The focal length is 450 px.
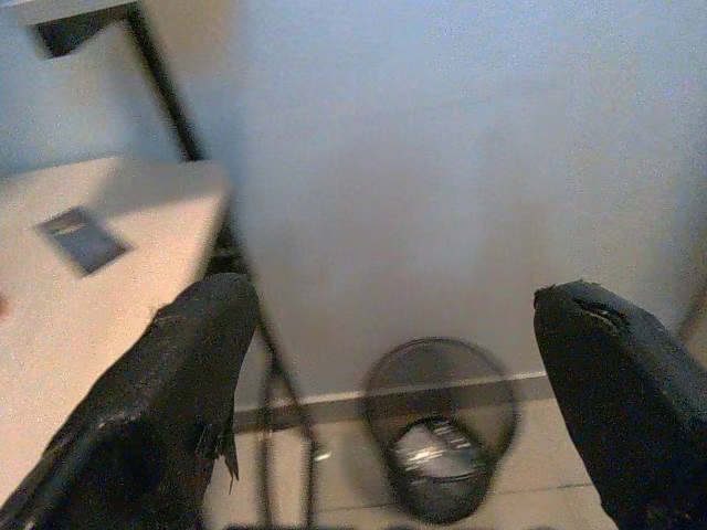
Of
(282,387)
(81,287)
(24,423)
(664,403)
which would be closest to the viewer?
(664,403)

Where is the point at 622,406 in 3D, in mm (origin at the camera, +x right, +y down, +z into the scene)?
(42, 22, 70)

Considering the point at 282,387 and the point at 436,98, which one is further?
the point at 282,387

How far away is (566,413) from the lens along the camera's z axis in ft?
0.30

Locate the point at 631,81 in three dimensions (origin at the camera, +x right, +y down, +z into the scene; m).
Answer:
(0.294, -0.196, 0.477)

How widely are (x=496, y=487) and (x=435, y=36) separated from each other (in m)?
0.76

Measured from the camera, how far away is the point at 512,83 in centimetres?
47.1

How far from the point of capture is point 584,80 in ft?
1.55

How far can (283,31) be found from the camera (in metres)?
0.42

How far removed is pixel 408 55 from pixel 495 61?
90 mm

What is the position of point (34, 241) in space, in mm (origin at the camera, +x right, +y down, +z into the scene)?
(-288, -20, 400)

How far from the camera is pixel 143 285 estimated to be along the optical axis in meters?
0.34

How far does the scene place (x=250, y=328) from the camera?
96mm

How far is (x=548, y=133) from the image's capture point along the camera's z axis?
1.681 feet

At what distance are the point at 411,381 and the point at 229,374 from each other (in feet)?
2.60

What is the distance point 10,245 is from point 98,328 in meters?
0.16

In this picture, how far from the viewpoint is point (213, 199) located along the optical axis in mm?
414

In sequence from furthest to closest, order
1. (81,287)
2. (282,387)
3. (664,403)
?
(282,387) → (81,287) → (664,403)

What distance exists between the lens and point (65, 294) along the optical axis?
346 mm

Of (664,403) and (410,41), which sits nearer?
(664,403)

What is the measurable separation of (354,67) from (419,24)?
0.07m

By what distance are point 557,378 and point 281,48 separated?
426 millimetres

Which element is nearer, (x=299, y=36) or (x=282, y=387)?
(x=299, y=36)
